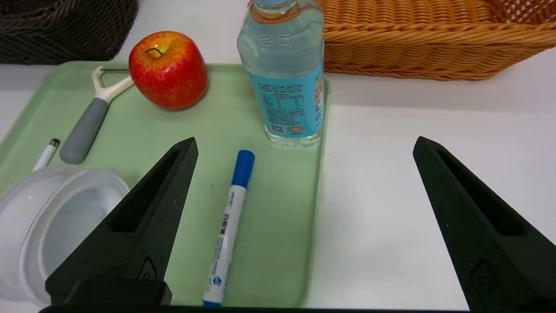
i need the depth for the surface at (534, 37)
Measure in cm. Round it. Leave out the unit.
23
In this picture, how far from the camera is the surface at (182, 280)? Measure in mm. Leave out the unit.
250
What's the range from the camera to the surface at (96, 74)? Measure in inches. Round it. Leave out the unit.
15
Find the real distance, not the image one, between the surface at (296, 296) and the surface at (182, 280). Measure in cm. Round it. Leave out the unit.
10
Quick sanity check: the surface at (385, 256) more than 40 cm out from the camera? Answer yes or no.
no
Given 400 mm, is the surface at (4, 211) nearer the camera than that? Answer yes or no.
yes
